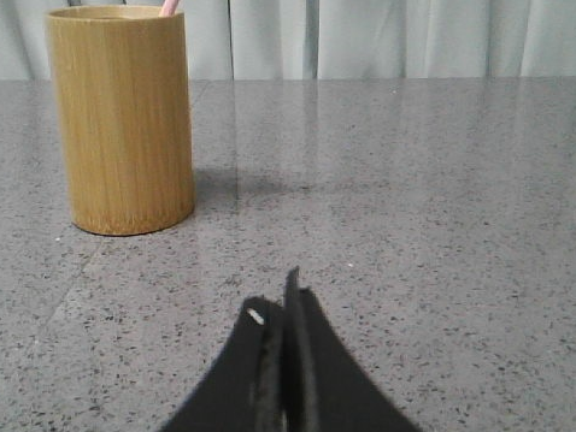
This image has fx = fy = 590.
How far is the holder from where the picture was taken?
=> approximately 0.331 m
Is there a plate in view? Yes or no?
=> no
